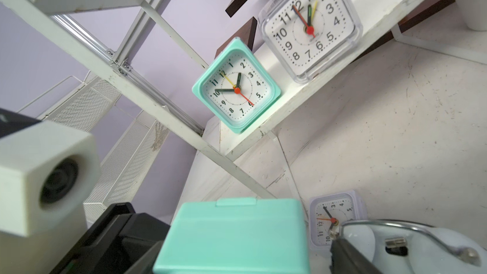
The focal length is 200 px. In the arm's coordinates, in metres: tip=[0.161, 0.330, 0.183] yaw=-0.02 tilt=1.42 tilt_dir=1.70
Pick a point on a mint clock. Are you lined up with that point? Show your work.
Mint clock: pixel (233, 234)
Going straight down, the gripper lands at: (251, 250)
Error right in the picture ≈ 0.013 m (measured parallel to the ground, though from here the point appears left of the landing spot)
Error up in the picture ≈ -0.006 m (measured parallel to the ground, though from here the point appears above the landing spot)
Picture right, in the arm's axes = (cos(yaw), sin(yaw)) = (cos(-0.02), sin(-0.02)) = (1.000, -0.020)
Picture up, in the arm's axes = (-sin(yaw), cos(yaw)) = (0.020, 1.000)
Move = error right · picture right + error up · picture up = 0.013 · (1.000, -0.020) + (-0.006) · (0.020, 1.000) = (0.013, -0.006) m
Goal = tip + move = (0.161, 0.330) + (0.013, -0.006) = (0.174, 0.324) m
Length of the move = √(0.013² + (-0.006)²) = 0.014 m
Lined up (within 0.02 m)? 0.014 < 0.02, so yes
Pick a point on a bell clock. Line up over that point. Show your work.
Bell clock: pixel (446, 258)
Going straight down, the gripper lands at: (251, 250)
Error right in the picture ≈ 0.066 m
Error up in the picture ≈ 0.000 m
Picture right, in the arm's axes = (cos(yaw), sin(yaw)) = (cos(-0.02), sin(-0.02)) = (1.000, -0.020)
Picture up, in the arm's axes = (-sin(yaw), cos(yaw)) = (0.020, 1.000)
Move = error right · picture right + error up · picture up = 0.066 · (1.000, -0.020) + 0.000 · (0.020, 1.000) = (0.066, -0.001) m
Goal = tip + move = (0.161, 0.330) + (0.066, -0.001) = (0.227, 0.329) m
Length of the move = √(0.066² + (-0.001)²) = 0.066 m
Lined up before the move (within 0.02 m)? 0.066 ≥ 0.02, so no
